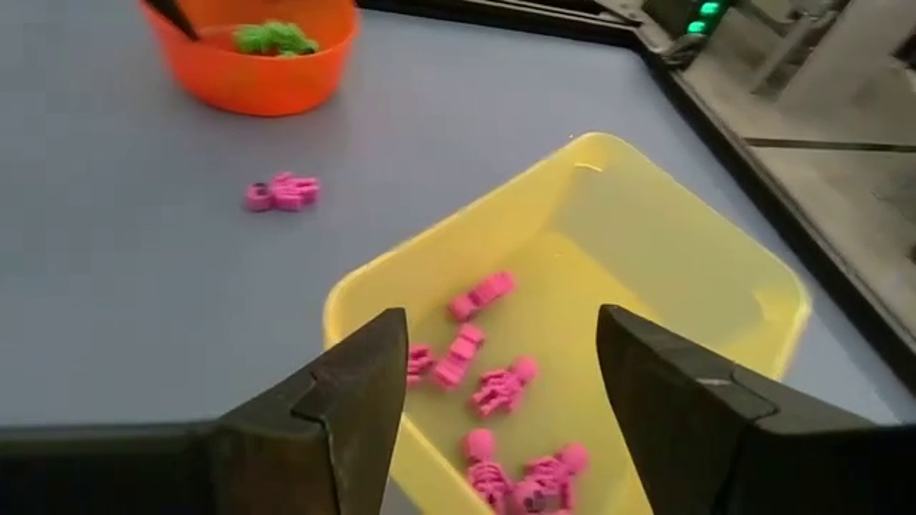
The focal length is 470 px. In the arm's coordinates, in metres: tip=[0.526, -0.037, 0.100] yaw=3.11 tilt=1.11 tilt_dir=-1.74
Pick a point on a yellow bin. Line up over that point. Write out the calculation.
Yellow bin: pixel (598, 231)
Spot straight below the gripper: (419, 469)
Error right in the image ≈ 0.092 m
Error up in the image ≈ 0.129 m
Image right, in the arm's axes = (cos(yaw), sin(yaw)) = (cos(3.11), sin(3.11)) = (-1.000, 0.032)
Image up, in the arm's axes = (-sin(yaw), cos(yaw)) = (-0.032, -1.000)
Move = error right × image right + error up × image up = 0.092 × (-1.000, 0.032) + 0.129 × (-0.032, -1.000) = (-0.096, -0.126) m
New position = tip + move = (0.526, -0.037) + (-0.096, -0.126) = (0.430, -0.163) m
Distance to move = √((-0.096)² + (-0.126)²) = 0.158 m
Lined up before moving (within 0.02 m)? 0.158 ≥ 0.02, so no
